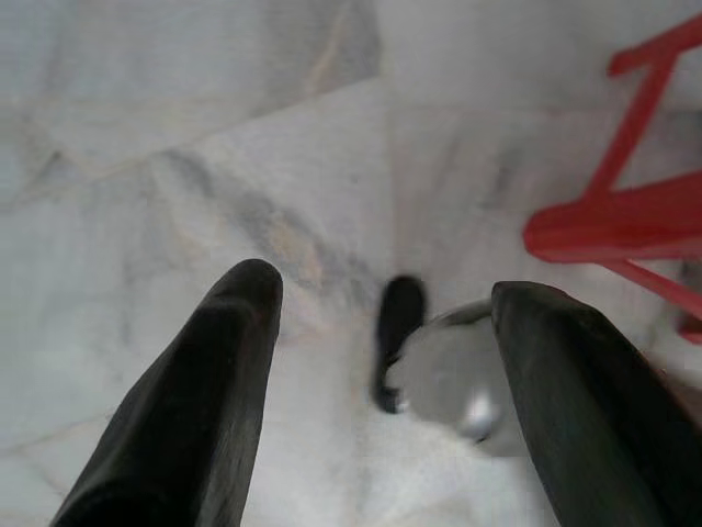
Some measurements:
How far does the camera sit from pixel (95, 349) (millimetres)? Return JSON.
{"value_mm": 637}
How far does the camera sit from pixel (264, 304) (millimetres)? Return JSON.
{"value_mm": 87}
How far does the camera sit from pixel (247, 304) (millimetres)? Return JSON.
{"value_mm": 77}
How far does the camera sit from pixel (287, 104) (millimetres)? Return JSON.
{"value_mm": 627}
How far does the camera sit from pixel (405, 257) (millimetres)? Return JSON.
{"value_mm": 641}
